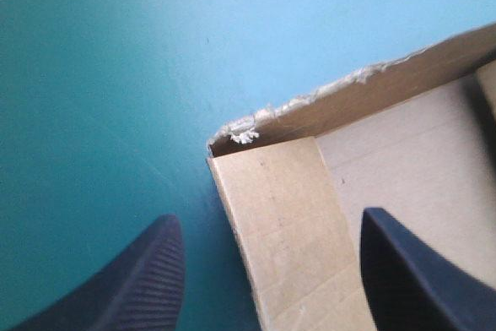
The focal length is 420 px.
The gap between the jaw tips and the box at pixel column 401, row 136 is about 24.9 centimetres.
